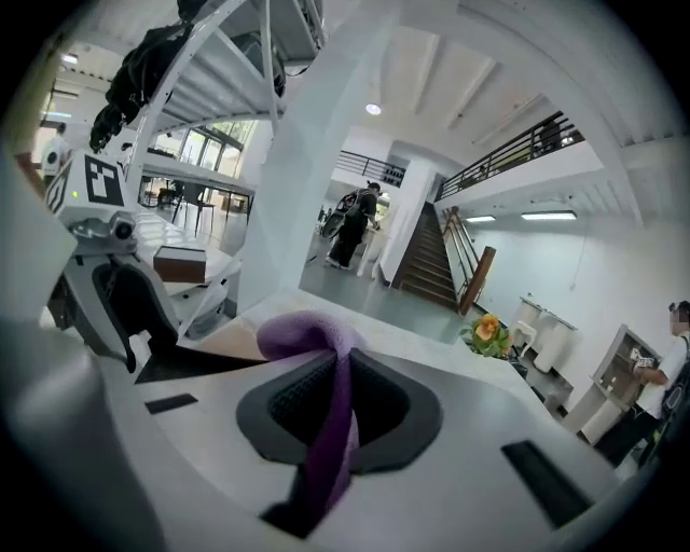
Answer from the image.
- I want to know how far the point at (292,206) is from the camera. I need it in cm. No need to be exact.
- 58 cm.
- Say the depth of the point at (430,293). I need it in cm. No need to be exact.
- 266 cm.
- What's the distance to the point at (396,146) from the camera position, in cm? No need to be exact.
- 490 cm.
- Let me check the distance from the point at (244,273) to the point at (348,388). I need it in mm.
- 755 mm.
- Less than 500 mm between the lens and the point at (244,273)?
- No.
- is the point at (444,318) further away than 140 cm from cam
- Yes.
